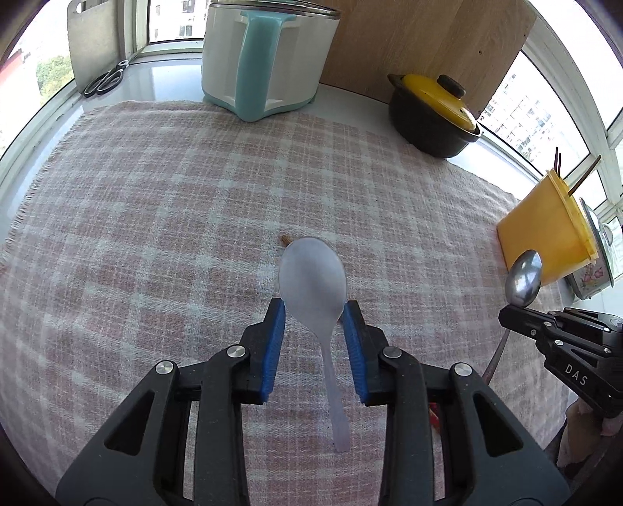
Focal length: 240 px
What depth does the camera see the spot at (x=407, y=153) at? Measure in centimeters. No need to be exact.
around 31cm

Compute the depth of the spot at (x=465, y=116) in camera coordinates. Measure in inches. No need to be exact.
around 10in

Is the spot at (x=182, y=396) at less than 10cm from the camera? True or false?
true

